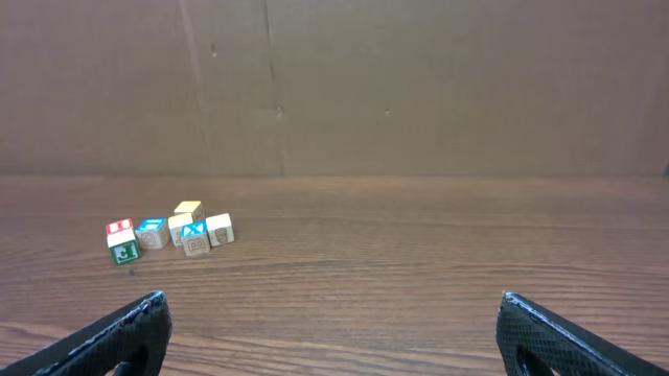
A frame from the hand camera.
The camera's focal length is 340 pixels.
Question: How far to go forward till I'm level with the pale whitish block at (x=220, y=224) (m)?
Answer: Approximately 0.312 m.

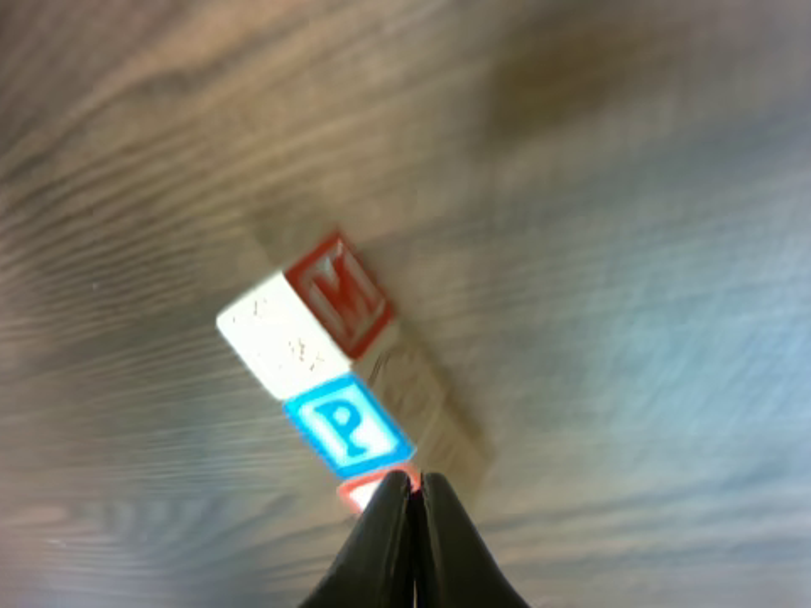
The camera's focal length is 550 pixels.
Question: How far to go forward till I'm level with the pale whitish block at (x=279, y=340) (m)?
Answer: Approximately 0.054 m.

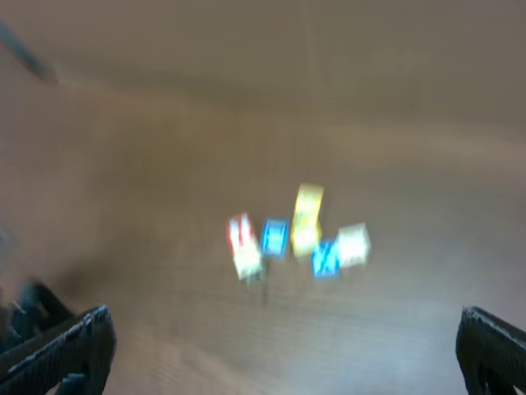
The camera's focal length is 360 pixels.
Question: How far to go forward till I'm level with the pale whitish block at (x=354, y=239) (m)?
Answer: Approximately 0.282 m.

